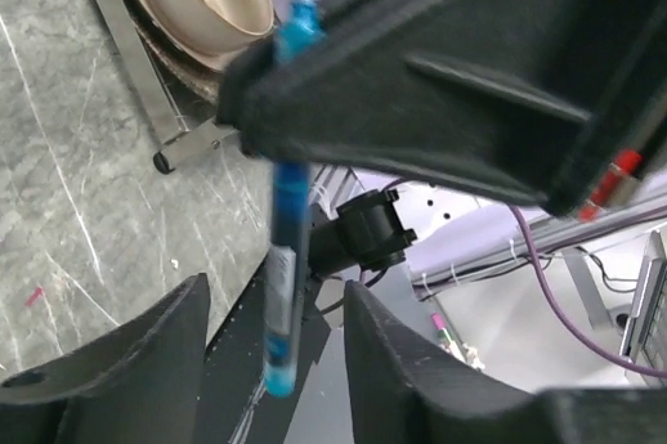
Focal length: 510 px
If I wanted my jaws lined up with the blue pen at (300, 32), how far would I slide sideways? 0.6 centimeters to the right.
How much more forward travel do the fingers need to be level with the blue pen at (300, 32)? ~0.7 centimeters.
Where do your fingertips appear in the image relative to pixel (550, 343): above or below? Above.
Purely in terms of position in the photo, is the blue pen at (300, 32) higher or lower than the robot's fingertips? Higher.
